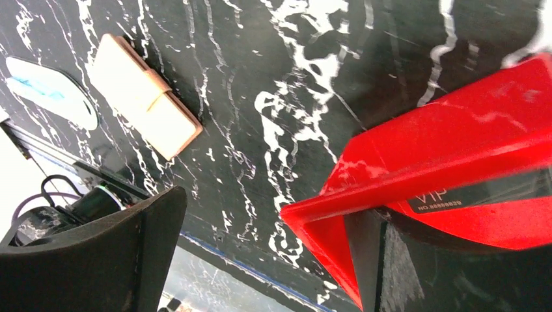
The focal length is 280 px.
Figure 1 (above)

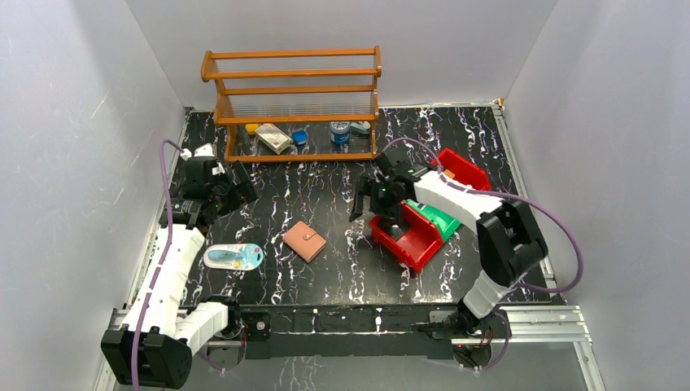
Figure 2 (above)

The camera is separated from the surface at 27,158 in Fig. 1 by 62.6 centimetres.
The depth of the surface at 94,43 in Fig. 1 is 26.3 centimetres.
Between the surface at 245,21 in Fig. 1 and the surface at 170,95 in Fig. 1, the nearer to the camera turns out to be the surface at 245,21 in Fig. 1.
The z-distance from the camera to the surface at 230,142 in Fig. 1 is 25.2 centimetres.
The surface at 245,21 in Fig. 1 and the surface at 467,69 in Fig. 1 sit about 12.5 centimetres from each other.
